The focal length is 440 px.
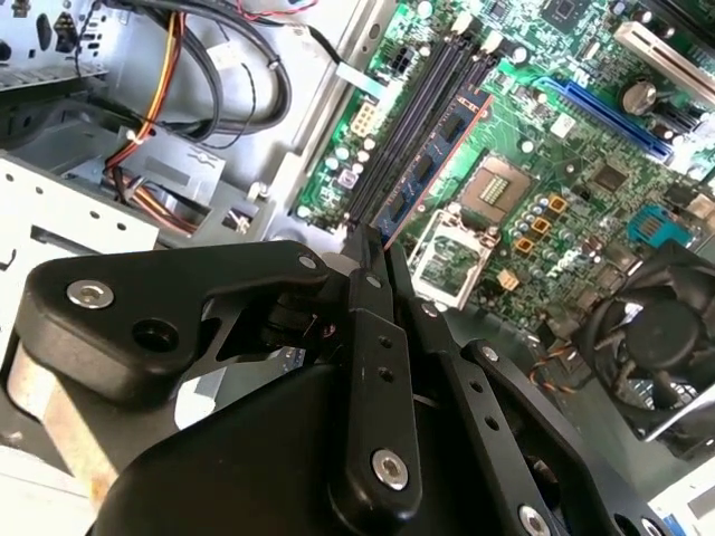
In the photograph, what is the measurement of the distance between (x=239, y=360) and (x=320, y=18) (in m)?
0.246

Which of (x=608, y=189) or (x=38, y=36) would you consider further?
(x=608, y=189)

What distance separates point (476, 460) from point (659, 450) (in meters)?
0.242

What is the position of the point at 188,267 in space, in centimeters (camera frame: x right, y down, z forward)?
(-3.3, 0.0, 8.6)

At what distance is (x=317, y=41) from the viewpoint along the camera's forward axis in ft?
0.884

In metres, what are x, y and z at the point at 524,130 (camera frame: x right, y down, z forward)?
(0.112, -0.091, 0.293)

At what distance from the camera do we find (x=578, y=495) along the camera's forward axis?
0.270ft

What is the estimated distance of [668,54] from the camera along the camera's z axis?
0.258 meters

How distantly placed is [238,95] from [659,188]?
30.3 centimetres

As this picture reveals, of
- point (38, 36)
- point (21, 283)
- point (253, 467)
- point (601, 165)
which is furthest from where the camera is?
point (601, 165)

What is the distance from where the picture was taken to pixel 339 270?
12.6 cm

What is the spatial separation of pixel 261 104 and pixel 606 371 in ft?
0.937

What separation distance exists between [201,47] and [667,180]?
0.322 metres

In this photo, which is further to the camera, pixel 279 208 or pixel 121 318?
pixel 279 208

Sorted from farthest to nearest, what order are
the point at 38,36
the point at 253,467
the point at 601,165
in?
the point at 601,165, the point at 38,36, the point at 253,467

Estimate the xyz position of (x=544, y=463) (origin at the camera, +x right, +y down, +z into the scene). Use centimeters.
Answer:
(4.0, 4.2, 9.3)

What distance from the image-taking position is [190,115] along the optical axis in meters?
0.298

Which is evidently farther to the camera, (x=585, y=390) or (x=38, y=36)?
(x=585, y=390)

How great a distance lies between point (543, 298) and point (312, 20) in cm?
26.3

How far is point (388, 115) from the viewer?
11.19 inches

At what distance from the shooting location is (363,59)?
0.280m

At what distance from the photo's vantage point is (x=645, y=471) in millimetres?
248

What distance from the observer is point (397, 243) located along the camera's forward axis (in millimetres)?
157
